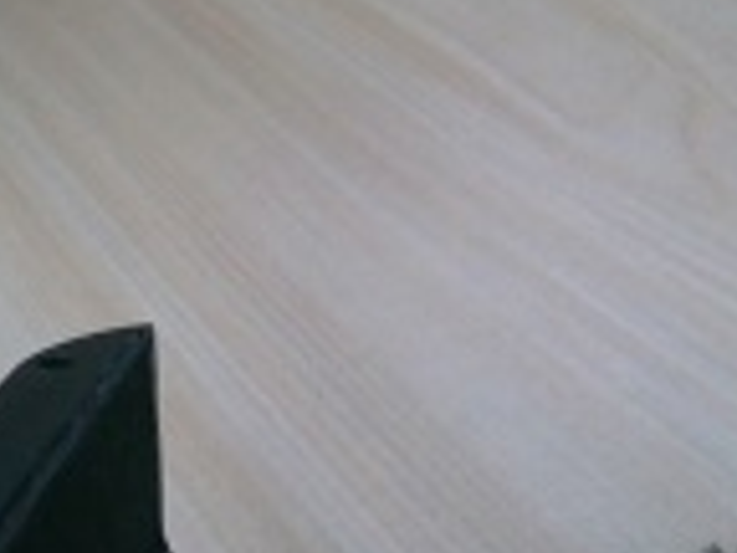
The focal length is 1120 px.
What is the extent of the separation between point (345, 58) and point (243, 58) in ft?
0.074

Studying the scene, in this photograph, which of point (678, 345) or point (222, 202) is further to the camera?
point (222, 202)

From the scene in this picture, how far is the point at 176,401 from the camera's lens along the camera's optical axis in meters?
0.185

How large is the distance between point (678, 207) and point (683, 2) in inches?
2.45

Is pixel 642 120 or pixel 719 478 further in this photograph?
pixel 642 120

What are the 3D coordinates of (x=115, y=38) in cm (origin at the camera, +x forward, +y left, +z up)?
(25.4, 5.7, 5.3)

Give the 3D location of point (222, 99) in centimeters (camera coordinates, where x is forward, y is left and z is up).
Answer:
(23.5, 3.0, 3.7)

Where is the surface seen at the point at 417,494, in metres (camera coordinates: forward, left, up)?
(0.169, -0.008, -0.033)

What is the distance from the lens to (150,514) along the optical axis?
0.319 ft

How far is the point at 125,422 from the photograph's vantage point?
90 millimetres

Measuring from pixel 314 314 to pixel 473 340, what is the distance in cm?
2.8

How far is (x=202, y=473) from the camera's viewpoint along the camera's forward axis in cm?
17.5

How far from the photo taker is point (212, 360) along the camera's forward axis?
190 millimetres

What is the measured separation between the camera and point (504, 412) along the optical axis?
6.96 inches

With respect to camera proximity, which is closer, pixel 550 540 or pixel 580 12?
pixel 550 540

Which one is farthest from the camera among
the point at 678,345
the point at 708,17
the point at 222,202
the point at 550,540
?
the point at 708,17

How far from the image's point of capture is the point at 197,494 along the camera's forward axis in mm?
173

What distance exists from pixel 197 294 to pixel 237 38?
7.4 centimetres

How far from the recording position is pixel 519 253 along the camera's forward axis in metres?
0.199

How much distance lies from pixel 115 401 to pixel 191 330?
0.107 metres

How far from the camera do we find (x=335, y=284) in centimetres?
19.8

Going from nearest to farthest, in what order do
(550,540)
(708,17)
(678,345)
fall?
1. (550,540)
2. (678,345)
3. (708,17)
